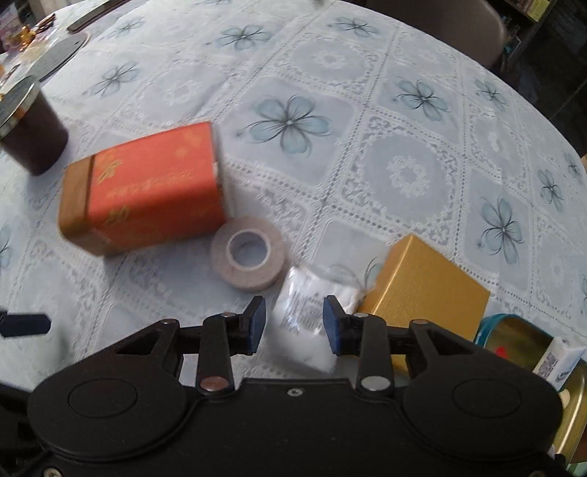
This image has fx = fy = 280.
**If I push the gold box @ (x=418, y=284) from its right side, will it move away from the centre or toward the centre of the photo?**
toward the centre

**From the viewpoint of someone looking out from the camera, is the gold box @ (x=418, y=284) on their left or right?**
right

